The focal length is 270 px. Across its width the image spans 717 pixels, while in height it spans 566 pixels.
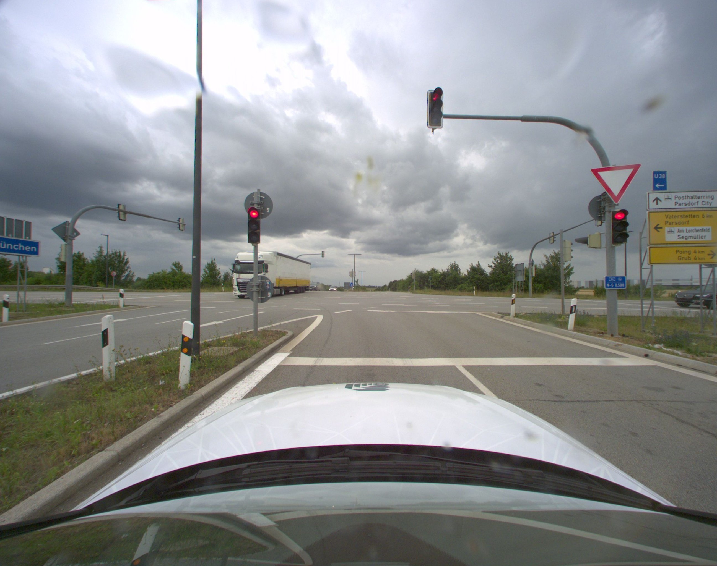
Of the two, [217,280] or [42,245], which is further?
[217,280]

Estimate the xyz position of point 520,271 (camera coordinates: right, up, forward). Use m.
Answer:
(18.53, 1.19, 31.65)

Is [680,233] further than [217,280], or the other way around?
[217,280]

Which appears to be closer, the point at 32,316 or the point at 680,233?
the point at 680,233

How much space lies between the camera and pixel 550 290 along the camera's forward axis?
3527cm

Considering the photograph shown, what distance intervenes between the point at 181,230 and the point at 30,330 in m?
15.2

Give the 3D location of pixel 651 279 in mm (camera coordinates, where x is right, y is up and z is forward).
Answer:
(7447, 57, 6937)

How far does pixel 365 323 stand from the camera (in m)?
9.92

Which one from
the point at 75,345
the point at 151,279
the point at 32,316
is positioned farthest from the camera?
the point at 151,279

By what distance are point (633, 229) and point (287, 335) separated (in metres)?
11.4

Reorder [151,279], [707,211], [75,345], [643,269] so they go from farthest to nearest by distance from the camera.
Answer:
[151,279], [707,211], [643,269], [75,345]

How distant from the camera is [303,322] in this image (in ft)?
32.2

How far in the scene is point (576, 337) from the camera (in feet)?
23.9

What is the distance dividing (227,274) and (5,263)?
31.8 m

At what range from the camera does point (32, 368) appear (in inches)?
189

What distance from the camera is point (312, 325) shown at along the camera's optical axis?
937 centimetres

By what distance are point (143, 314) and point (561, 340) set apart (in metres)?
16.0

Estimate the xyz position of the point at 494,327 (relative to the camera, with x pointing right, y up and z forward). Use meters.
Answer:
(4.39, -1.52, 8.97)

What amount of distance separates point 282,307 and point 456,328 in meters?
10.1

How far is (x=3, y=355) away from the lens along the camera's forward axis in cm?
569

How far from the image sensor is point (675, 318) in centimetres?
1132

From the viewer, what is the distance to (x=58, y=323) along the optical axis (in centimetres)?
981

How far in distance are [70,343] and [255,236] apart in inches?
209
